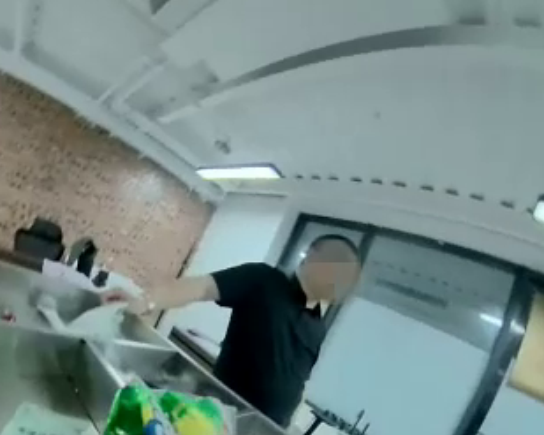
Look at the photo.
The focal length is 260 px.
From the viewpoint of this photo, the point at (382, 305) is 2.62 m away.
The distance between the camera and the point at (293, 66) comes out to 1.76 m.
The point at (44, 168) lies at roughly 2.57 m from the camera.
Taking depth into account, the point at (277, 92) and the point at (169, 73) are 0.96 m apart.
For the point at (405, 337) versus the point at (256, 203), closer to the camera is the point at (405, 337).
